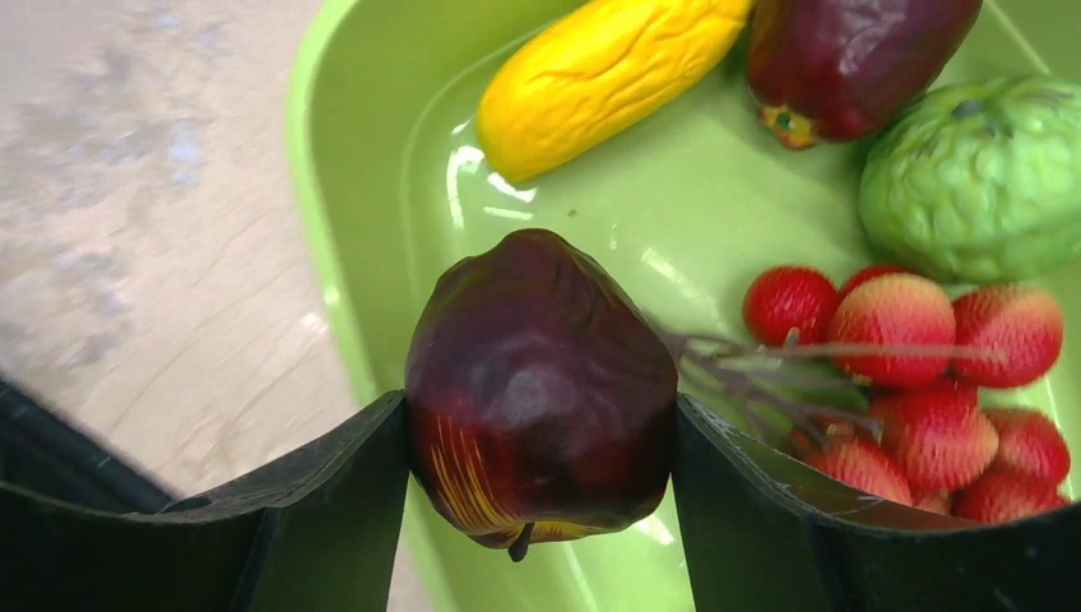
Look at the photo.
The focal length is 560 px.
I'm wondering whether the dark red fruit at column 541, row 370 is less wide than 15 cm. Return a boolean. True
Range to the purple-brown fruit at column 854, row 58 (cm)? 17.6 cm.
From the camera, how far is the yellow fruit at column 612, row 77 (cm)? 20.1 cm.
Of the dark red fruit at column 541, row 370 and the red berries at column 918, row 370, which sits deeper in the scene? The red berries.
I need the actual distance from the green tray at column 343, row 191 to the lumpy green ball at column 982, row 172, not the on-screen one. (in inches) 8.2 in.
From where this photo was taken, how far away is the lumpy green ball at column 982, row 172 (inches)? 6.8 in.
